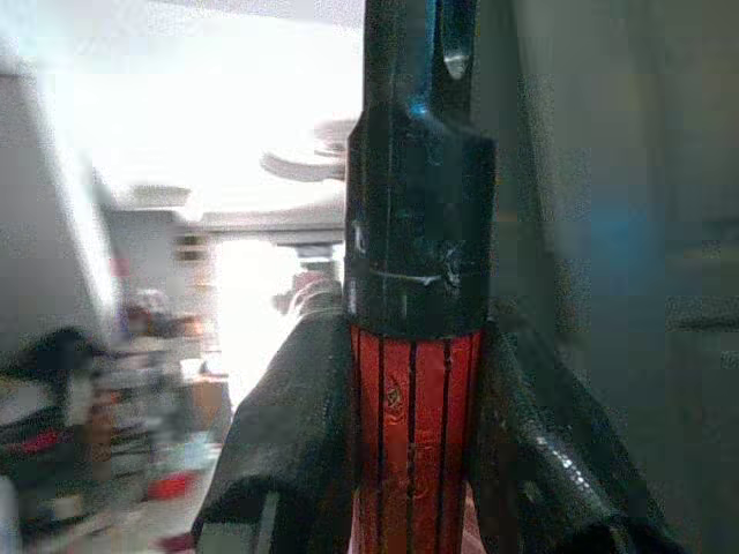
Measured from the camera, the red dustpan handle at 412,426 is 7.4 cm away.
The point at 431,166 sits 6.3 cm from the camera.
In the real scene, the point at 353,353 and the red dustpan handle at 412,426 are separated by 1.5 cm, point to point.
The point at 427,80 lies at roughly 6.3 cm from the camera.
